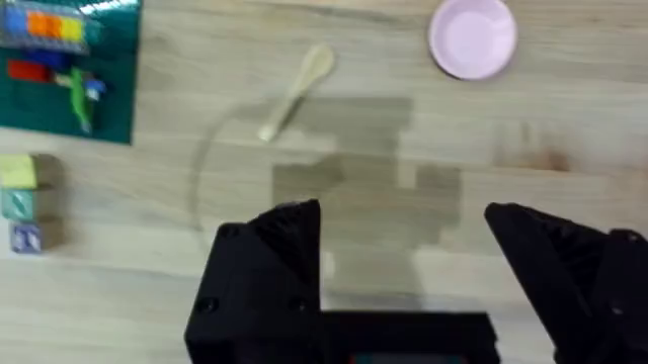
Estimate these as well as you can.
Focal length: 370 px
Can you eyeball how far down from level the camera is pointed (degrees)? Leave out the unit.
85
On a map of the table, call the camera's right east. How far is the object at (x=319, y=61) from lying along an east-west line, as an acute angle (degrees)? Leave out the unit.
50
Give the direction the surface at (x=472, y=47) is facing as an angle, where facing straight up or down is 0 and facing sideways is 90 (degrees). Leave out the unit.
1
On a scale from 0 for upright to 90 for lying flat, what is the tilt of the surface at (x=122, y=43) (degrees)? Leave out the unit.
87
